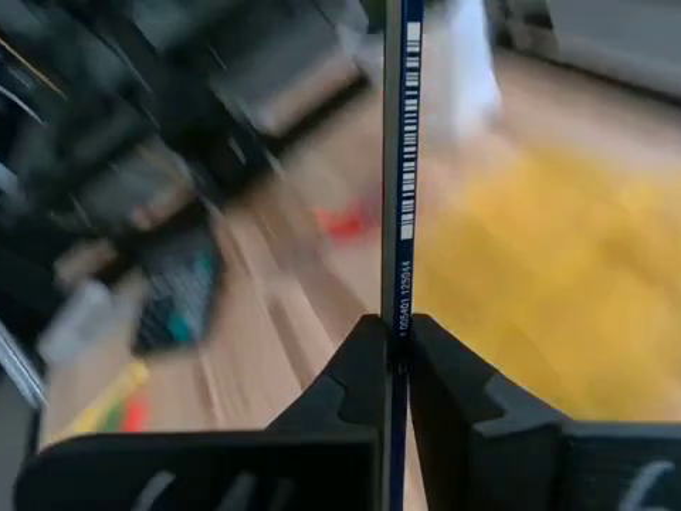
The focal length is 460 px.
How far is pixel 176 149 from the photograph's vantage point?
23.38 inches

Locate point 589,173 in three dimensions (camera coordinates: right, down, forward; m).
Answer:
(0.222, -0.073, 0.399)

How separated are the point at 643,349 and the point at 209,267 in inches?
17.19

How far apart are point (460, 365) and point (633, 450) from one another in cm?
4.3

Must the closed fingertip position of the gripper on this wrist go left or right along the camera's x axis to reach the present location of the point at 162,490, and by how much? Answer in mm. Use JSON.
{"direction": "left", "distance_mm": 28}

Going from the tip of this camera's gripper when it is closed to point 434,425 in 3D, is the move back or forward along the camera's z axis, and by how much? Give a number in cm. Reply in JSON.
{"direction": "back", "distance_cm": 3.5}

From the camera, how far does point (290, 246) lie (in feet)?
1.769

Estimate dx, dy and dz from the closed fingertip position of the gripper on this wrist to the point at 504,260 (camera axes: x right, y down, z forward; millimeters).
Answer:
(126, -14, 279)

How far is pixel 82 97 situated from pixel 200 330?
0.853 m

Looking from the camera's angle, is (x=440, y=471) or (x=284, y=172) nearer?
(x=440, y=471)

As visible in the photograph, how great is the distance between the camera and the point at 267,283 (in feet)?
1.697

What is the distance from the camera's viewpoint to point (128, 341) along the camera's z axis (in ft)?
1.884

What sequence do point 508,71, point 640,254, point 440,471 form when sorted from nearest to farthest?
point 440,471 < point 640,254 < point 508,71

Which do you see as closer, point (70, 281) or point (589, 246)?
point (589, 246)

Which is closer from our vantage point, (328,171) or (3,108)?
(328,171)

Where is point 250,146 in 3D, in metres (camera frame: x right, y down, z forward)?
(-0.126, -0.152, 0.647)

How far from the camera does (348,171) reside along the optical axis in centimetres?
57.7

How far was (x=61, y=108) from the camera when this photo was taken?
3.764ft

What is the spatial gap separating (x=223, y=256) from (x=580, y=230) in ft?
1.354

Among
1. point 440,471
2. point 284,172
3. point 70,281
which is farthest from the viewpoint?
point 70,281

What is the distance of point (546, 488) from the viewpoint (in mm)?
40

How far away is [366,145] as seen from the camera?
1.938 ft

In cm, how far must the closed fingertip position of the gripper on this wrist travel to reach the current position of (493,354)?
26.1

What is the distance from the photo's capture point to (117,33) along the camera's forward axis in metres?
0.604

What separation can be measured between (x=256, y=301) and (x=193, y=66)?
60.3 centimetres

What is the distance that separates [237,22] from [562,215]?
761 mm

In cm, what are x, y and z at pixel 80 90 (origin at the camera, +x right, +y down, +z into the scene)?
(-63.8, -40.6, 113.6)
